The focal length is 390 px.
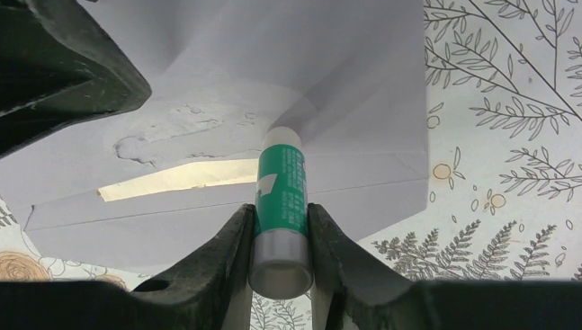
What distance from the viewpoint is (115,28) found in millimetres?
161

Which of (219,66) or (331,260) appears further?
(219,66)

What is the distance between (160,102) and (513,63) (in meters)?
0.152

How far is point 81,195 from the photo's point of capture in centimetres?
20.3

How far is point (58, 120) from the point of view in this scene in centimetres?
11.8

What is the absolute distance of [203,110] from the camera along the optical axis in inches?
6.95

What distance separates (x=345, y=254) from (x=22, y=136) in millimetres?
95

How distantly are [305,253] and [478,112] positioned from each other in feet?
0.352

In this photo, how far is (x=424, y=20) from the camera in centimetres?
15.4

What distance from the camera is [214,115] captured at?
0.583ft

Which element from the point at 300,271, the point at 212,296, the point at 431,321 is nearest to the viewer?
the point at 431,321

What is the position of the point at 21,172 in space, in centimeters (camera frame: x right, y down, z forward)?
(-14.1, 0.4, 19.8)

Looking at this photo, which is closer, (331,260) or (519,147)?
(331,260)

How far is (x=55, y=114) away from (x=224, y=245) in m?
0.067

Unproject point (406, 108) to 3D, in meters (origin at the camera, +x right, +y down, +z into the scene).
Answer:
(0.050, -0.025, 0.172)

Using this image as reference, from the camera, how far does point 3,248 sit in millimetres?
225

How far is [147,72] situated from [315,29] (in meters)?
0.075

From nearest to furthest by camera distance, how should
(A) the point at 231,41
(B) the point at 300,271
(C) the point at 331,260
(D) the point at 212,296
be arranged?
1. (D) the point at 212,296
2. (C) the point at 331,260
3. (B) the point at 300,271
4. (A) the point at 231,41

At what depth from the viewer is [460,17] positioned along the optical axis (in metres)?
0.153

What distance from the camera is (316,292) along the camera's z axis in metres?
0.112

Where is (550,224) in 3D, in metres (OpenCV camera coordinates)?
(0.131, 0.030, 0.197)

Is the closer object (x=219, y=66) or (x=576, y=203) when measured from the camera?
(x=219, y=66)

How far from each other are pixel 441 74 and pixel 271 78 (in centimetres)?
7.2
